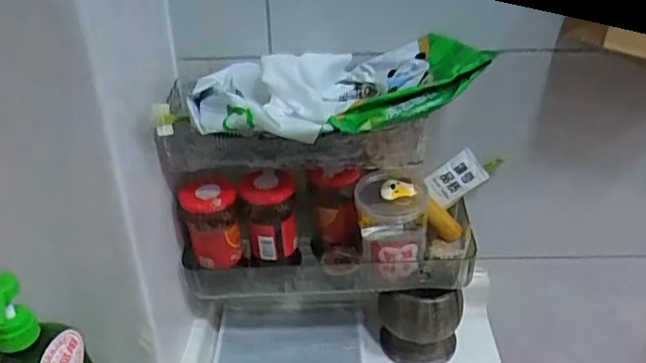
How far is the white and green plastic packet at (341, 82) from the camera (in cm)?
60.8
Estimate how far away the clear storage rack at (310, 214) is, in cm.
68.9
